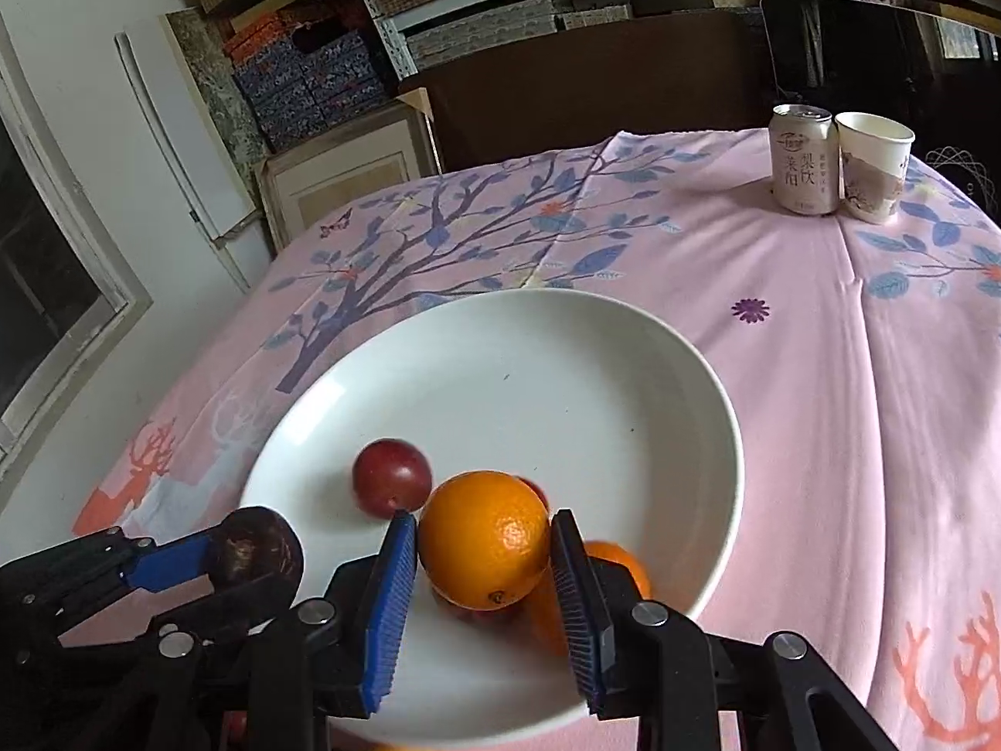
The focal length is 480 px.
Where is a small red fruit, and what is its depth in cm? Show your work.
Location: (389, 471)
Opposite edges: (353, 489), (428, 464)
Apparent span = √((428 − 353)² + (489 − 464)²) = 79 px
Real span ≈ 3.9 cm
Distance from the camera = focal length × real span ÷ apparent span = 480 × 3.9 ÷ 79 = 23.7 cm
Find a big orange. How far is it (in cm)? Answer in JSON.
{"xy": [483, 530], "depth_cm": 11.3}
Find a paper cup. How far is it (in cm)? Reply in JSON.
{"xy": [866, 174], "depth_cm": 25.9}
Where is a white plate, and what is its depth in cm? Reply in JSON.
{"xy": [578, 394], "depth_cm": 25.9}
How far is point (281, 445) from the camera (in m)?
0.28
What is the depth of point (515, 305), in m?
0.30
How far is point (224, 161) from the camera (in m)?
1.25
